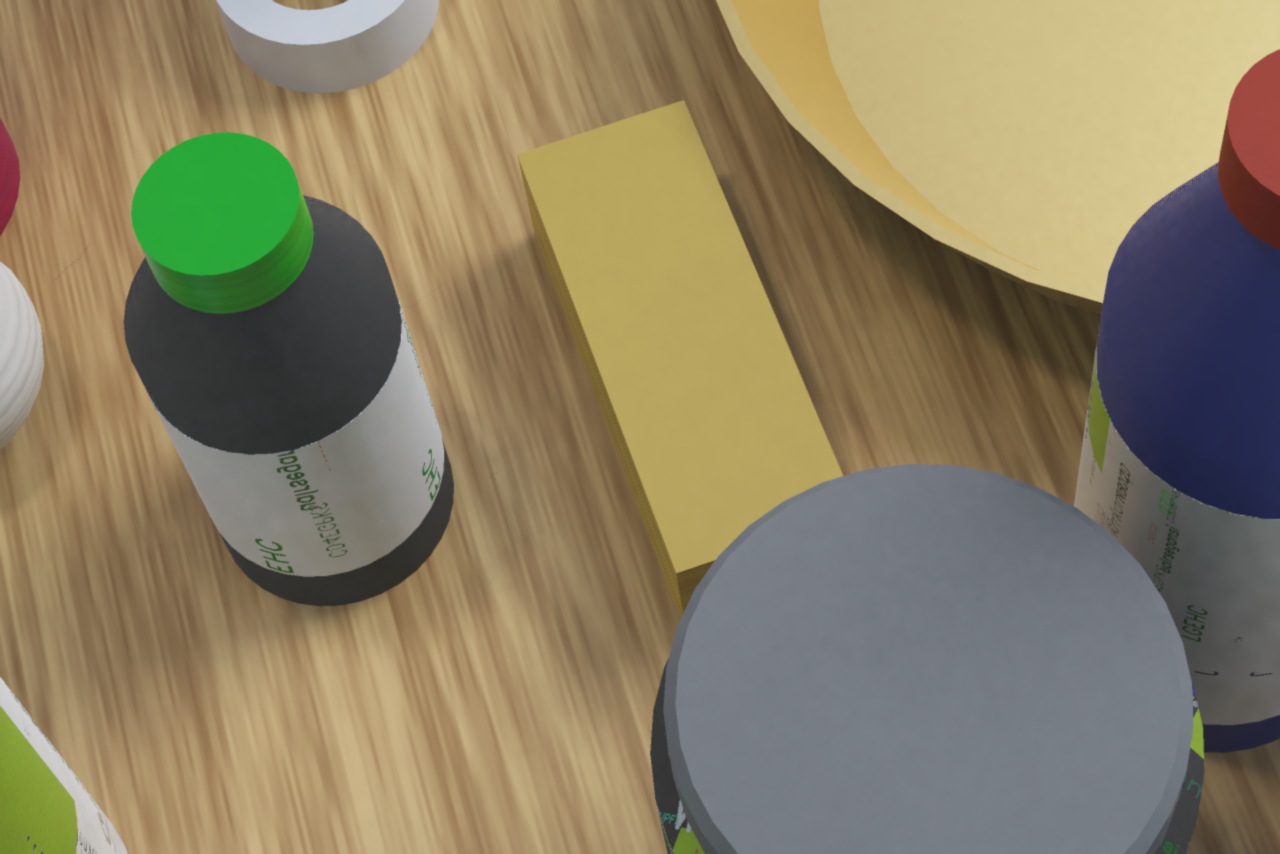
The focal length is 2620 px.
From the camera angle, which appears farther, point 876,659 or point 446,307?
point 446,307

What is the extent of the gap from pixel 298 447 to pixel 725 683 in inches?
4.82

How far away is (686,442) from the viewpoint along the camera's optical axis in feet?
1.73

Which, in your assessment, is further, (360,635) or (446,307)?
(446,307)

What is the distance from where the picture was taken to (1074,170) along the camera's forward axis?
0.58 metres

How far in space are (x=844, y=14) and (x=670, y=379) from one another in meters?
0.12

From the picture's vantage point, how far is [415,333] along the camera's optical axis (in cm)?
58.0

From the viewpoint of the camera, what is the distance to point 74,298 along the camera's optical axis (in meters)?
0.59

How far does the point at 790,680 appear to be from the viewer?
40.1 centimetres

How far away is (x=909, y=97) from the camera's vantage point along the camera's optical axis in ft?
1.95

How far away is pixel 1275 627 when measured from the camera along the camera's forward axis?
0.47m

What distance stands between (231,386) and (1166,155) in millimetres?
225

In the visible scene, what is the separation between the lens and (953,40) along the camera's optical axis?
60.1 centimetres

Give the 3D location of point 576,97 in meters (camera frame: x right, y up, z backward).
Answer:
(-0.015, 0.076, -0.607)

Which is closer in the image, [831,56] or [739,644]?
[739,644]

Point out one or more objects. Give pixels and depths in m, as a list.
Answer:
- bottle (284, 374): 0.475 m

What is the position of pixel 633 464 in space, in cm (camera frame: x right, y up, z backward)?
(-0.1, -0.8, -52.8)

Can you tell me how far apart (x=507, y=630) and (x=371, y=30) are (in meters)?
0.15
